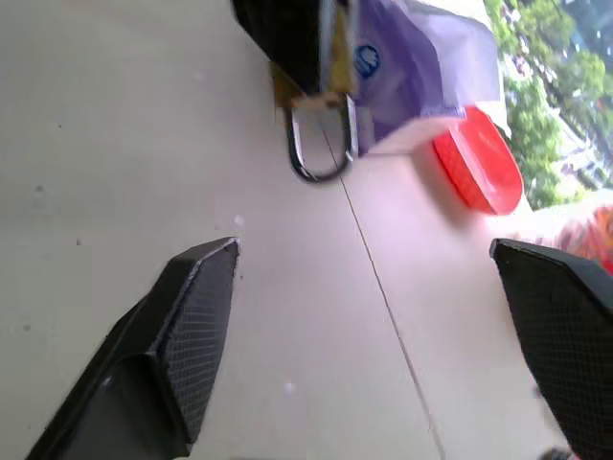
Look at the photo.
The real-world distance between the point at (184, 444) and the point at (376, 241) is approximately 9 inches.
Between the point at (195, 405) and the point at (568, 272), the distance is 3 inches.
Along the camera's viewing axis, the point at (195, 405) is 3 inches out.
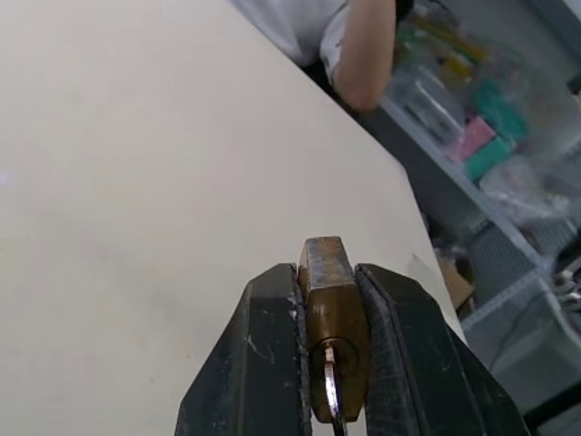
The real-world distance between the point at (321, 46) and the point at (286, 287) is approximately 37 inches.
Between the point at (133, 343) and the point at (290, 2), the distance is 33 inches.
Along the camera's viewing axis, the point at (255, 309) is 3 inches out.
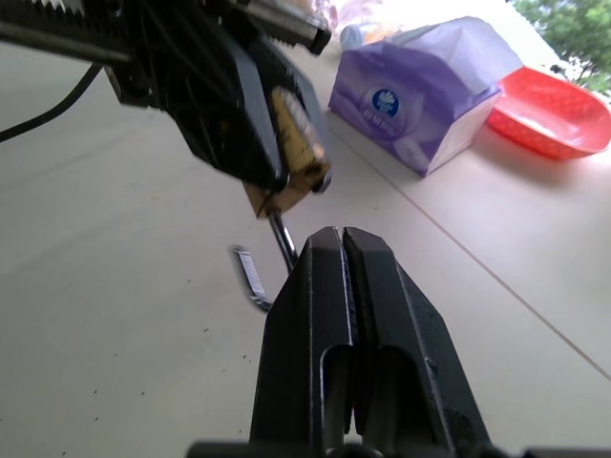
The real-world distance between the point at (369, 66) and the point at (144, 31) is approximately 11 inches.
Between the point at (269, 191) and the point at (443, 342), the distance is 2 inches.
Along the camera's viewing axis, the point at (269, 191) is 4 inches out.
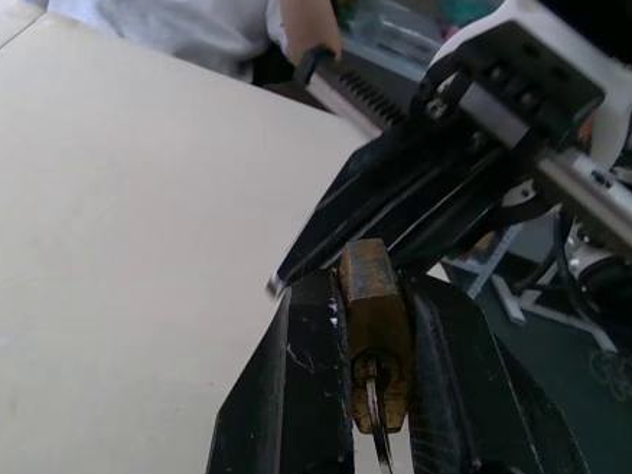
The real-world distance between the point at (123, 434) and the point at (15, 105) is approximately 11 inches.
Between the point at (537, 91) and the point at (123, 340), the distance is 8 inches.
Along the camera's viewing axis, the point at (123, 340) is 11 inches out.
